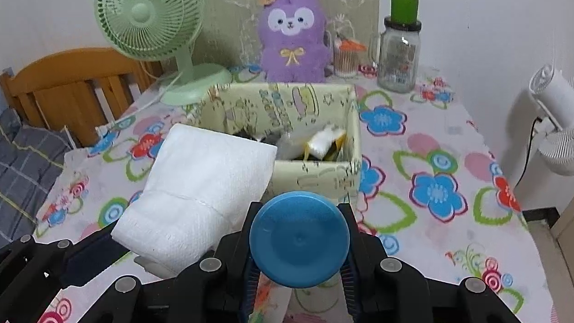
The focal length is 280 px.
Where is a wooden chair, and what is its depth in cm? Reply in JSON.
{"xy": [68, 88], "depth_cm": 71.2}
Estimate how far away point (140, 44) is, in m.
0.423
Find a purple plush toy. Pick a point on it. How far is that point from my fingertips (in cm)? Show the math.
Where the fingertips would meet: pixel (302, 218), depth: about 12.9 cm
Purple plush toy: pixel (293, 37), depth: about 51.7 cm
Ahead = object depth - fingertip depth = 51.7 - 12.9 = 38.8 cm
Right of the fingertips: about -1.4 cm
Down from the fingertips: about -23.3 cm
Straight-line distance = sqrt(ahead^2 + right^2 + down^2) = sqrt(38.8^2 + (-1.4)^2 + (-23.3)^2) = 45.3 cm
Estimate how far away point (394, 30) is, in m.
0.468
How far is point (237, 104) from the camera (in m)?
0.388
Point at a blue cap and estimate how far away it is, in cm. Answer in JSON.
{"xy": [300, 241], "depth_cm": 7.2}
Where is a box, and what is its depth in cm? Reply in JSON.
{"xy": [334, 170], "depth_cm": 24.4}
